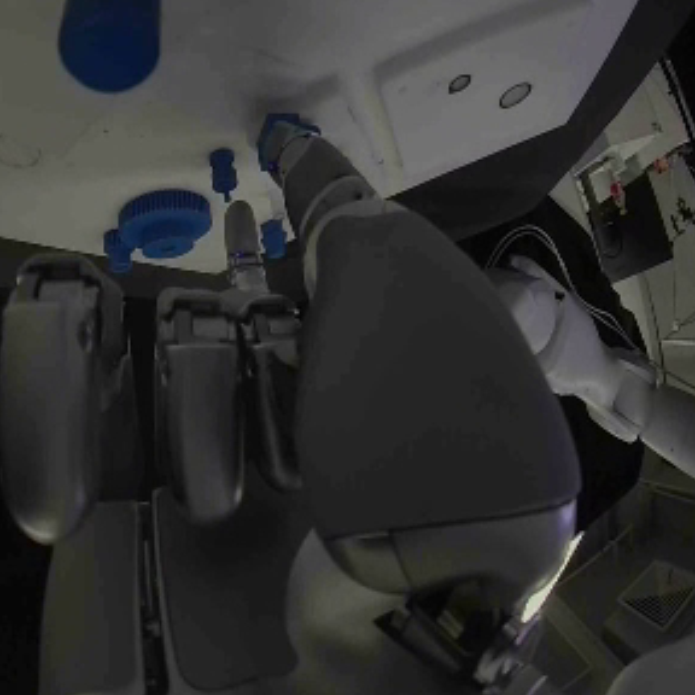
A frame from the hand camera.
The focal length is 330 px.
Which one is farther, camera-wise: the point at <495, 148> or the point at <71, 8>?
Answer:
point at <495, 148>
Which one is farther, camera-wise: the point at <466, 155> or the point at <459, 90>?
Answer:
point at <466, 155>
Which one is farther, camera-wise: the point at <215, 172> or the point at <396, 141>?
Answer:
point at <396, 141>
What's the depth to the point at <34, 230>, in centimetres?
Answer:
13.7
